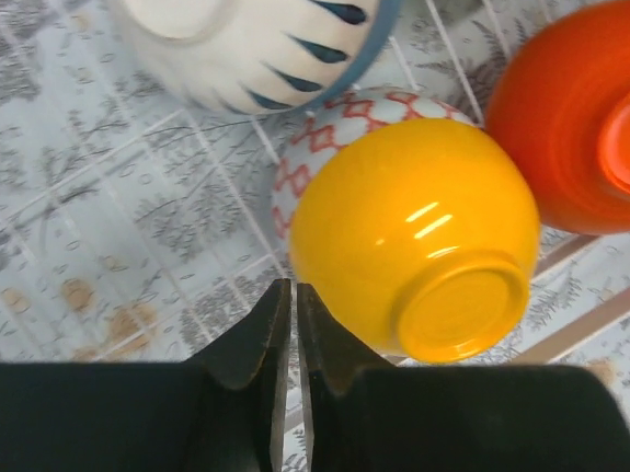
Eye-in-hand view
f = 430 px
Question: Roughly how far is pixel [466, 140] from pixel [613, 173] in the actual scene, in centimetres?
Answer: 6.1cm

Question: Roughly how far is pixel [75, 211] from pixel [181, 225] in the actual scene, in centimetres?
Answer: 6.2cm

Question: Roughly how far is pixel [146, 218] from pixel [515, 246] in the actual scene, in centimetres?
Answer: 19.9cm

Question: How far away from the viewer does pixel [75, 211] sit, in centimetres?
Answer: 24.7cm

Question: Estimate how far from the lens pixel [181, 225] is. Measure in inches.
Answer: 10.2in

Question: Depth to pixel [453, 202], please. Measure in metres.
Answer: 0.156m

